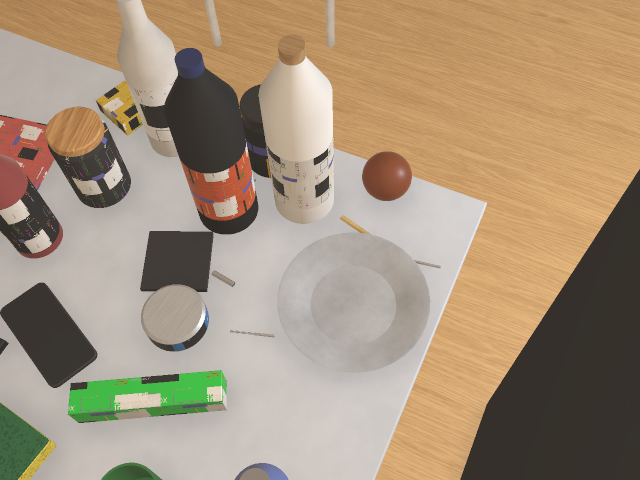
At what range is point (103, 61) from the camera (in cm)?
232.8

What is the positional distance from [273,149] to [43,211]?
1.090 ft

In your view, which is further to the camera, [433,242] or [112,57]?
[112,57]

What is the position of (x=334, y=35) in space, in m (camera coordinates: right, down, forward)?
(0.048, -0.672, 2.299)

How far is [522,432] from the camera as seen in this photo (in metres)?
0.96

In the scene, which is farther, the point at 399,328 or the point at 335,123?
the point at 335,123

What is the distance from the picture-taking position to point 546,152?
6.897 feet

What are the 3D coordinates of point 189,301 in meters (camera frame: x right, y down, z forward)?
(-0.172, 0.081, 0.920)

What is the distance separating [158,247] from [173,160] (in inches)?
6.14

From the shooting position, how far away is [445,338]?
5.985ft

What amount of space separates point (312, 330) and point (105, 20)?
6.177 ft

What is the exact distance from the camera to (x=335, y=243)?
976 mm

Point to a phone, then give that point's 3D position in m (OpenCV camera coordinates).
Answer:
(48, 335), at (-0.361, 0.127, 0.930)

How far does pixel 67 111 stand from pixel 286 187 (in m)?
0.31

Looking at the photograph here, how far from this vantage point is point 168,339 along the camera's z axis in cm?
89.5

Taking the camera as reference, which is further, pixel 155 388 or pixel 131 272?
pixel 131 272

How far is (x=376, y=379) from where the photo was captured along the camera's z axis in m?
0.90

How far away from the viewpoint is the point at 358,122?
7.139 feet
